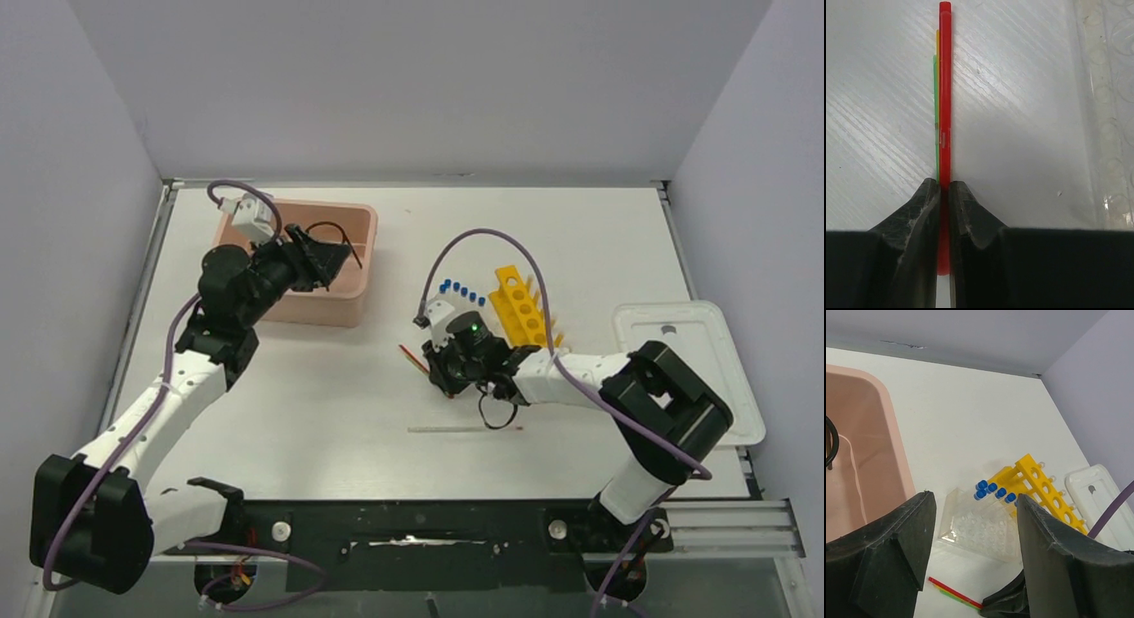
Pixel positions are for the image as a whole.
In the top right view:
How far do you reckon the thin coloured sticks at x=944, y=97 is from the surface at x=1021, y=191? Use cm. ~6.5 centimeters.
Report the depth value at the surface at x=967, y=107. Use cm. ~14.8 centimeters.
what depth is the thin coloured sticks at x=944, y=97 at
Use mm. ~144 millimeters.
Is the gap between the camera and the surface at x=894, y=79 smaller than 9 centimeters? No.
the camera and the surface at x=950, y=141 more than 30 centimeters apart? No.
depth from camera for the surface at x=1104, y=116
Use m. ~0.148 meters.
